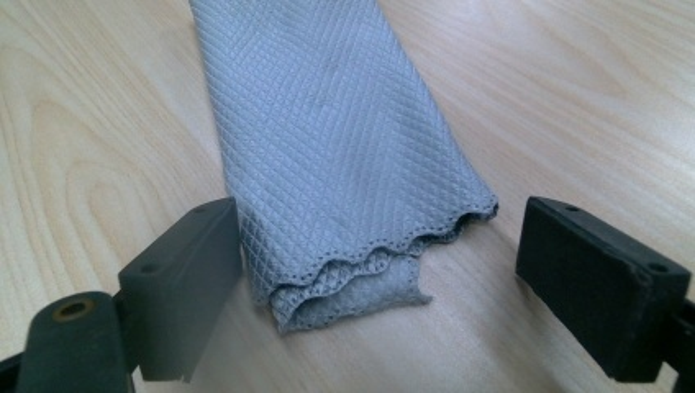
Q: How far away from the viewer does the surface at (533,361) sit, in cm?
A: 9.0 centimeters
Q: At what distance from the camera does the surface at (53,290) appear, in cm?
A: 10.0 centimeters
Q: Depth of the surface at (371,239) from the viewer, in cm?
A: 9.1 centimeters
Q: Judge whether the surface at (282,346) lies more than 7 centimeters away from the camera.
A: yes
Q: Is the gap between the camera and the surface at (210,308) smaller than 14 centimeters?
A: yes
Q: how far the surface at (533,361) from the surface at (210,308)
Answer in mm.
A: 80 millimeters
